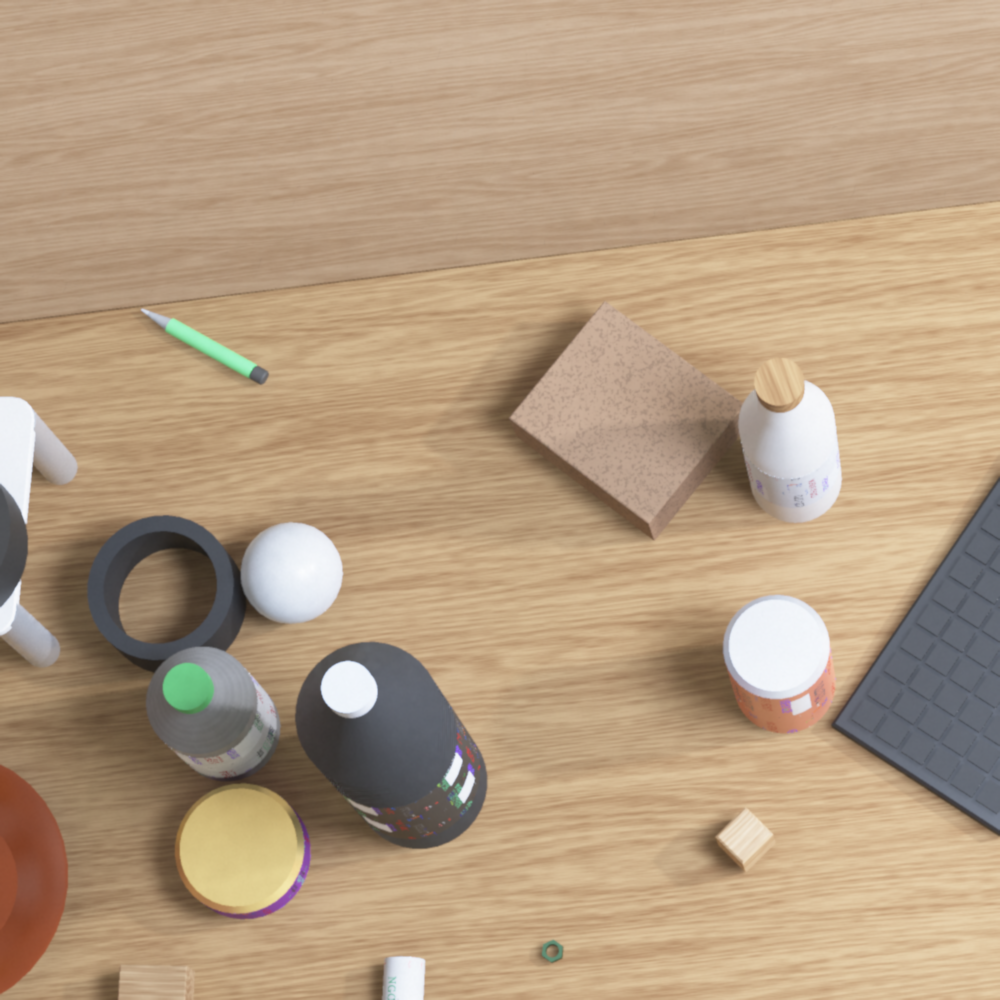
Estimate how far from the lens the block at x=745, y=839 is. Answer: 245 cm
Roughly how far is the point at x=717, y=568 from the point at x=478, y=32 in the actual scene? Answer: 122 cm
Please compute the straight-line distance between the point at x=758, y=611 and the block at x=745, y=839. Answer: 16 cm
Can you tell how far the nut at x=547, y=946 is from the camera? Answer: 248 cm
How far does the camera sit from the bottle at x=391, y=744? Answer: 226 cm
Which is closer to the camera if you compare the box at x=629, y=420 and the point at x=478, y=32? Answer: The box at x=629, y=420
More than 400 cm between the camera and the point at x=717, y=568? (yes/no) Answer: No
